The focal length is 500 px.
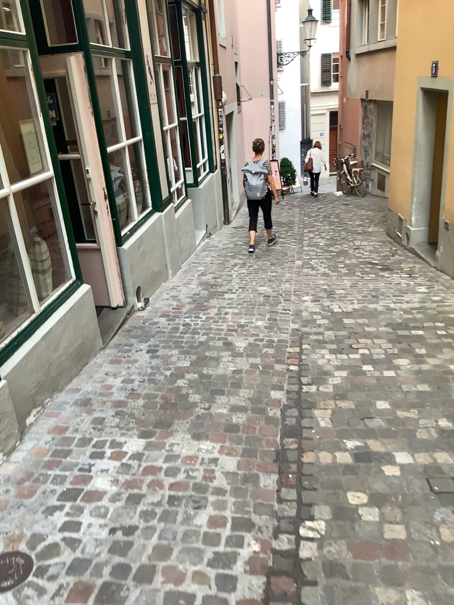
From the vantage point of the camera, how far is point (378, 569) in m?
1.78

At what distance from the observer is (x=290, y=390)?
3.09 metres

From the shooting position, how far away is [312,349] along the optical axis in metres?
3.67

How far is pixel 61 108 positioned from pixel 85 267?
140 cm

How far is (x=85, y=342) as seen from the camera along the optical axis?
11.5ft

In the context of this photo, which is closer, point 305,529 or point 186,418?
point 305,529

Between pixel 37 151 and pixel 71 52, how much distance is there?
1.02 meters

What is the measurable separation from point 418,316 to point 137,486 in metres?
2.95

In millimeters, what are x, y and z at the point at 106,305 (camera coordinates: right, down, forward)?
(-1062, 80, 4465)

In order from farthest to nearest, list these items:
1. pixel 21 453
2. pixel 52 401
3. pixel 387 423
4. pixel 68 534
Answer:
pixel 52 401 > pixel 387 423 > pixel 21 453 > pixel 68 534

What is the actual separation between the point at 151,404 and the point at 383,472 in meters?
1.33

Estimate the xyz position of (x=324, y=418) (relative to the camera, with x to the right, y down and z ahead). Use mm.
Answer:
(538, 672, 2758)

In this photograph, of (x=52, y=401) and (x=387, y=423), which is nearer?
(x=387, y=423)

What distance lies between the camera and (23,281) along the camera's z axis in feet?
10.2

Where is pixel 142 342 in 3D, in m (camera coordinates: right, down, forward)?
(-0.64, 0.36, 3.84)

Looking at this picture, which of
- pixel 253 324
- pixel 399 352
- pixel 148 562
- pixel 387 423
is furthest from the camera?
pixel 253 324

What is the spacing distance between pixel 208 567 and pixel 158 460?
2.25ft

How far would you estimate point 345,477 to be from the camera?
2268 millimetres

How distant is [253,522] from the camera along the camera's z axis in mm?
2016

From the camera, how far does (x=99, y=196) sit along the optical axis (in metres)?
4.18

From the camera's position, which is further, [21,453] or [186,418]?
[186,418]

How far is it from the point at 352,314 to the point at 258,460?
226 cm

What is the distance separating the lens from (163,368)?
3.39 meters
